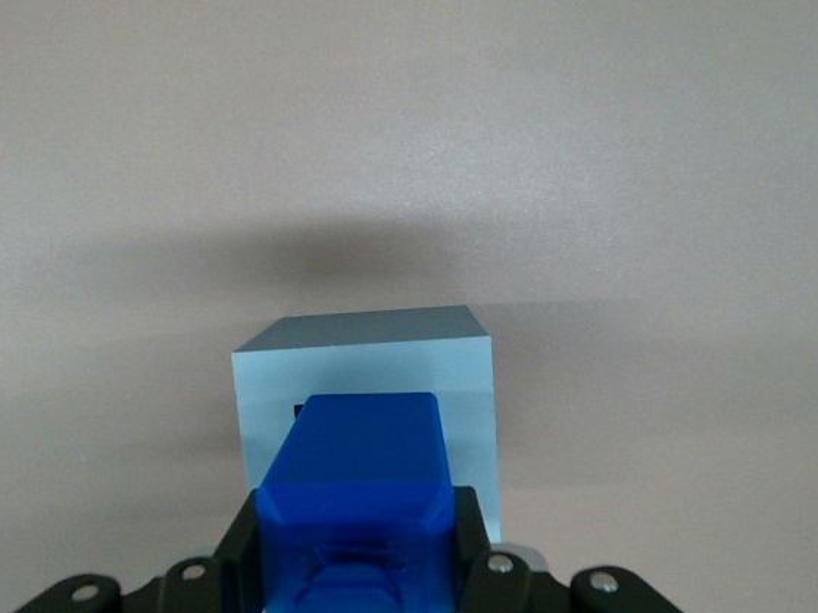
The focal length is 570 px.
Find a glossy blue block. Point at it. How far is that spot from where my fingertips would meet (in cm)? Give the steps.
Where the fingertips would meet: pixel (366, 501), depth ≈ 15.5 cm
Glossy blue block: pixel (355, 500), depth ≈ 12.8 cm
Ahead = object depth − fingertip depth = 12.8 − 15.5 = -2.7 cm
Right of the fingertips ≈ -0.1 cm
Down from the fingertips ≈ -1.0 cm
Total distance = √(ahead² + right² + down²) = √((-2.7)² + (-0.1)² + (-1.0)²) = 2.9 cm
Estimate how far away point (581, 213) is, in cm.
26.6
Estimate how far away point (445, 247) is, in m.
0.27
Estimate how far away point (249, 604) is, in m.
0.12
